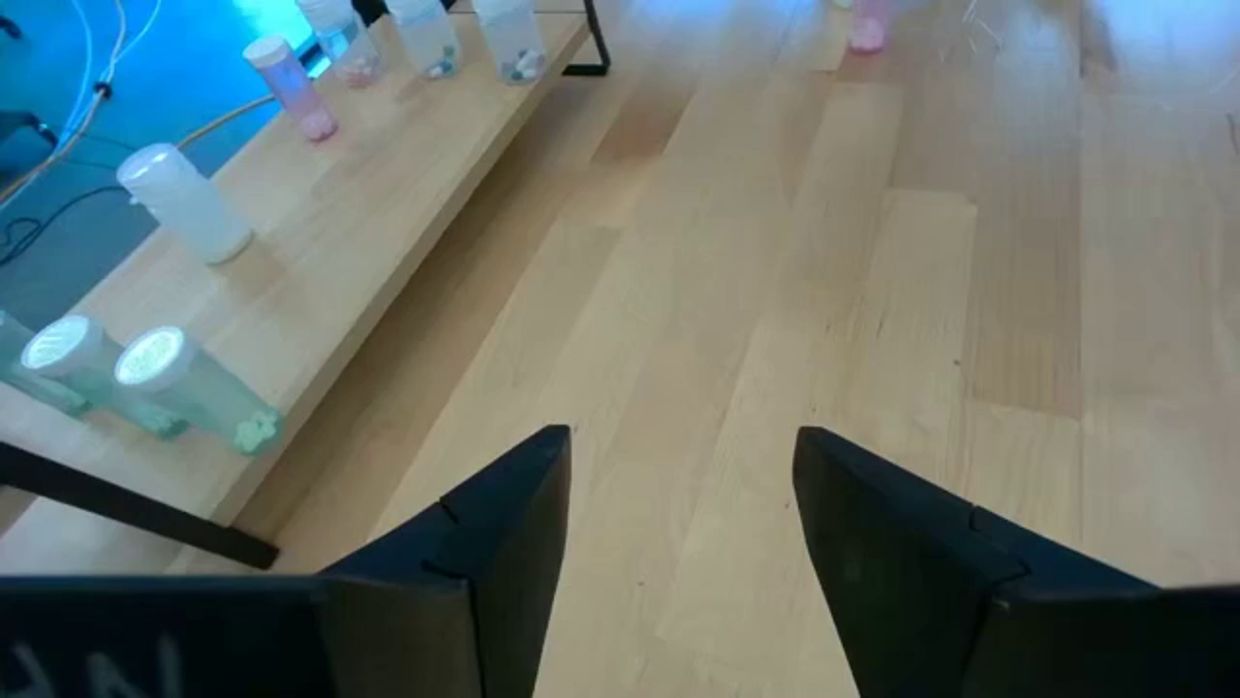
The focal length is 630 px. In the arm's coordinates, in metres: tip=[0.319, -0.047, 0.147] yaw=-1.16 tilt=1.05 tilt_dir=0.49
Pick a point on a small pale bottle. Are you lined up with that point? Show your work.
Small pale bottle: at (169, 369)
Going straight down, the gripper lands at: (717, 675)
Error right in the image: about -0.189 m
Error up in the image: about 0.087 m
Image right, in the arm's axes = (cos(yaw), sin(yaw)) = (cos(-1.16), sin(-1.16)) = (0.399, -0.917)
Image up, in the arm's axes = (-sin(yaw), cos(yaw)) = (0.917, 0.399)
Move = error right * image right + error up * image up = -0.189 * (0.399, -0.917) + 0.087 * (0.917, 0.399) = (0.004, 0.208) m
Goal = tip + move = (0.319, -0.047) + (0.004, 0.208) = (0.323, 0.161) m
Distance to move = sqrt(0.004^2 + 0.208^2) = 0.208 m
Lined up (within 0.02 m)? 0.208 >= 0.02, so no
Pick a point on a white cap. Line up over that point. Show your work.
White cap: at (66, 346)
Going straight down, the gripper lands at: (717, 675)
Error right in the image: about -0.244 m
Error up in the image: about 0.105 m
Image right, in the arm's axes = (cos(yaw), sin(yaw)) = (cos(-1.16), sin(-1.16)) = (0.399, -0.917)
Image up, in the arm's axes = (-sin(yaw), cos(yaw)) = (0.917, 0.399)
Move = error right * image right + error up * image up = -0.244 * (0.399, -0.917) + 0.105 * (0.917, 0.399) = (-0.001, 0.266) m
Goal = tip + move = (0.319, -0.047) + (-0.001, 0.266) = (0.318, 0.219) m
Distance to move = sqrt((-0.001)^2 + 0.266^2) = 0.266 m
Lined up before moving (within 0.02 m)? 0.266 >= 0.02, so no
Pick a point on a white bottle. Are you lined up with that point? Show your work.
White bottle: at (161, 177)
Going straight down, the gripper lands at: (717, 675)
Error right in the image: about -0.265 m
Error up in the image: about 0.223 m
Image right, in the arm's axes = (cos(yaw), sin(yaw)) = (cos(-1.16), sin(-1.16)) = (0.399, -0.917)
Image up, in the arm's axes = (-sin(yaw), cos(yaw)) = (0.917, 0.399)
Move = error right * image right + error up * image up = -0.265 * (0.399, -0.917) + 0.223 * (0.917, 0.399) = (0.099, 0.332) m
Goal = tip + move = (0.319, -0.047) + (0.099, 0.332) = (0.418, 0.285) m
Distance to move = sqrt(0.099^2 + 0.332^2) = 0.346 m
Lined up (within 0.02 m)? 0.346 >= 0.02, so no
